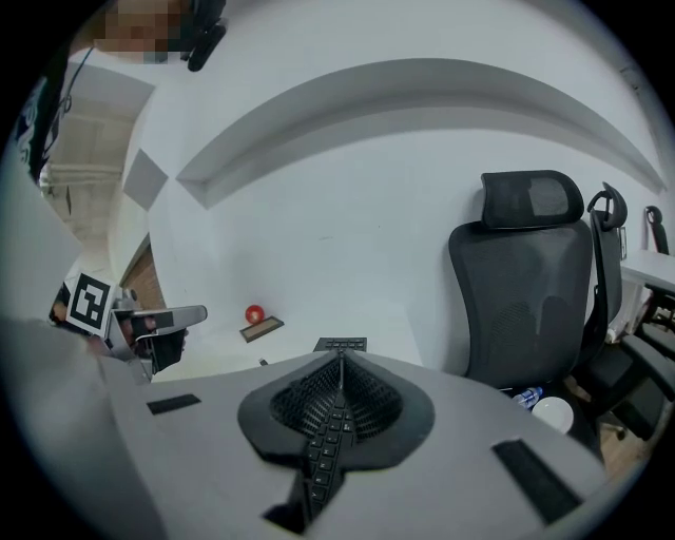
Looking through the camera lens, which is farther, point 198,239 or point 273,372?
point 198,239

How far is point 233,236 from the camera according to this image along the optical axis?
58.1 cm

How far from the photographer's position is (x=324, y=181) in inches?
18.37

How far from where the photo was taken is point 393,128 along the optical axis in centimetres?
38.6

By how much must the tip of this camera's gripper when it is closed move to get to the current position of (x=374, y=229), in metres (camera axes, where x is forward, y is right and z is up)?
(0.366, 0.113, 0.179)

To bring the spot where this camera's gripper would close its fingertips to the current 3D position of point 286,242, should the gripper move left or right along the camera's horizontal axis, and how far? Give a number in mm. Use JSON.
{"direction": "left", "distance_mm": 180}

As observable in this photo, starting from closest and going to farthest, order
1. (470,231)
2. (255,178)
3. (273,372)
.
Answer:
(273,372), (470,231), (255,178)

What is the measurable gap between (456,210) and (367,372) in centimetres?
52.9

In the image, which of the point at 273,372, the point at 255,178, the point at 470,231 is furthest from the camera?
the point at 255,178

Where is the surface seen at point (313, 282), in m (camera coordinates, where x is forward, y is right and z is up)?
(0.550, -0.091, -0.040)

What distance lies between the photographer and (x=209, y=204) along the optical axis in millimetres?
576

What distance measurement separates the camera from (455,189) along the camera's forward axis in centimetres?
39.4

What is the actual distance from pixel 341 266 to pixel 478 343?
513 mm

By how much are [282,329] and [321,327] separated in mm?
157

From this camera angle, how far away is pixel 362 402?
0.081 meters

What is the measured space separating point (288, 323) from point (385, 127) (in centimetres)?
77.2

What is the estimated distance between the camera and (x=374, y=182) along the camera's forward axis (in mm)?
440

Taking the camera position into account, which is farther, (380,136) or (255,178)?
(255,178)

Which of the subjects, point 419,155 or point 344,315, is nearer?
point 419,155

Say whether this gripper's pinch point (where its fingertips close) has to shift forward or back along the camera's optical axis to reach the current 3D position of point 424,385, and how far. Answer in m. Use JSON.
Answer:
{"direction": "back", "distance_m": 0.048}

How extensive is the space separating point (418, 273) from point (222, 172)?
867mm

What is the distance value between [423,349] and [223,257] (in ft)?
2.975

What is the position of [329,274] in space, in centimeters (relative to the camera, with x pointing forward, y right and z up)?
(53.3, -3.5, -1.4)

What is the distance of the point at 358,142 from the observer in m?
0.418

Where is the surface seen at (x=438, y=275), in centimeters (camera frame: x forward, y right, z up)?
(46.3, 31.2, -1.6)

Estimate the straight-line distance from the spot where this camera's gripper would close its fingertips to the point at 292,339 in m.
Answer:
0.444

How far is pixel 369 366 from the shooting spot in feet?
0.272
